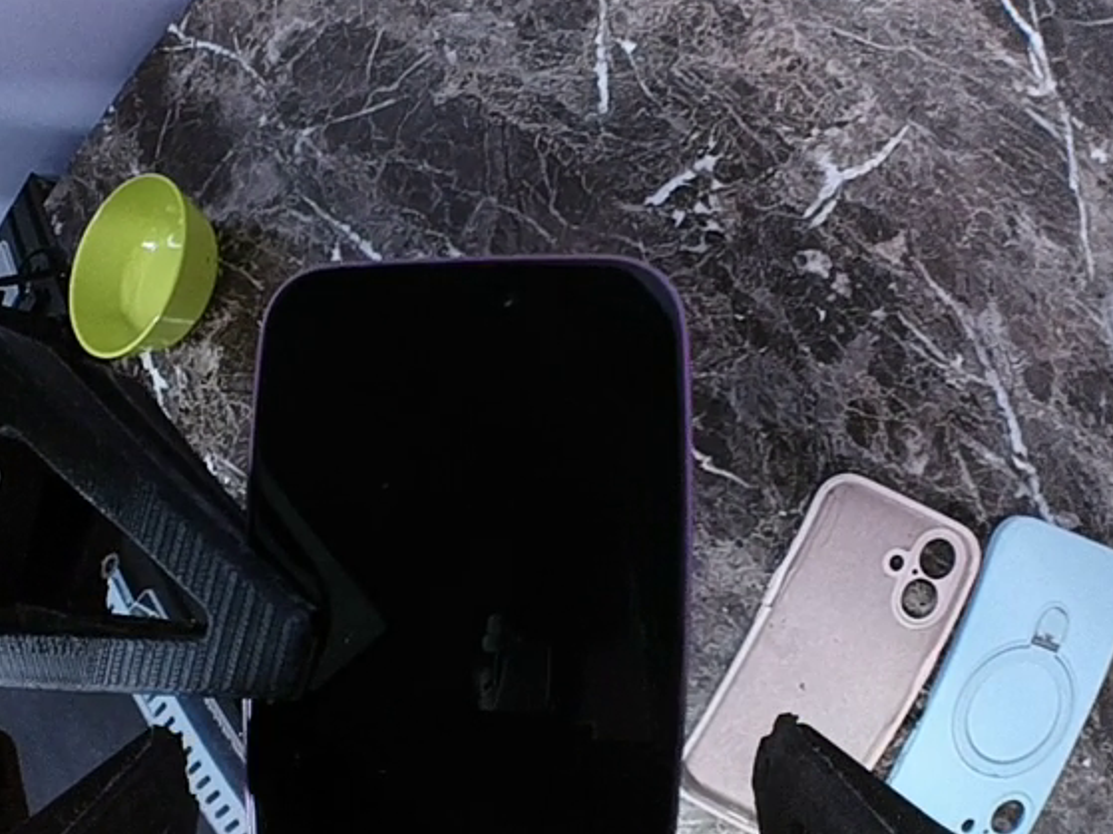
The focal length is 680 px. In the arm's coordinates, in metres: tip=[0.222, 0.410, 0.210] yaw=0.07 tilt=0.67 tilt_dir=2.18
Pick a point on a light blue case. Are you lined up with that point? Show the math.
Light blue case: pixel (982, 757)
Going straight down, the gripper lands at: (481, 773)
Gap right in the image ≈ 0.143 m
Gap up in the image ≈ -0.069 m (measured parallel to the ground, though from here the point appears above the landing spot)
Image right, in the arm's axes = (cos(yaw), sin(yaw)) = (cos(0.07), sin(0.07)) = (0.998, 0.070)
Image up, in the arm's axes = (-sin(yaw), cos(yaw)) = (-0.070, 0.998)
Move = gap right × image right + gap up × image up = 0.143 × (0.998, 0.070) + (-0.069) × (-0.070, 0.998) = (0.148, -0.059) m
Target = tip + move = (0.222, 0.410) + (0.148, -0.059) = (0.370, 0.351) m
Length of the move = √(0.148² + (-0.059)²) = 0.159 m
Lined up (within 0.02 m)? 0.159 ≥ 0.02, so no
